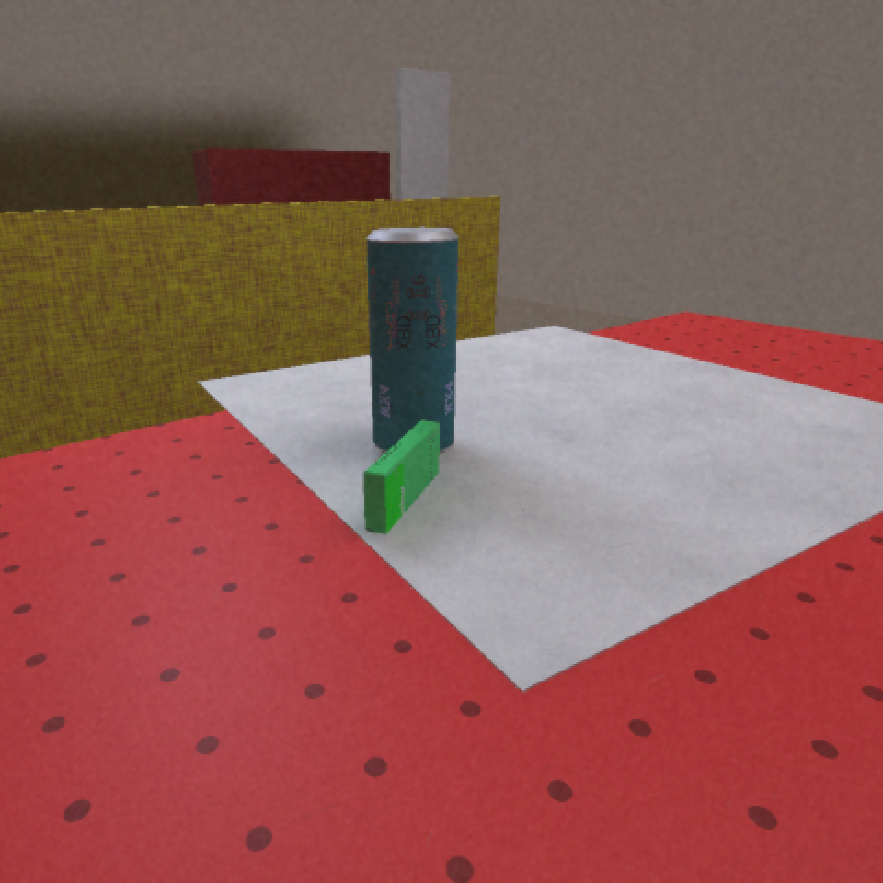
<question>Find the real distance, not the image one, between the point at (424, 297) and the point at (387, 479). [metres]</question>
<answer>~0.114m.</answer>
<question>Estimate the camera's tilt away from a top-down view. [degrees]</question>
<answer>~68°.</answer>
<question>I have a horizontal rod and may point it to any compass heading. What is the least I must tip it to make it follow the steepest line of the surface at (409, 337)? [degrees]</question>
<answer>~90°.</answer>
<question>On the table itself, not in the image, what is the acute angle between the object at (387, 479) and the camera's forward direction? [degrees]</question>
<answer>~19°.</answer>
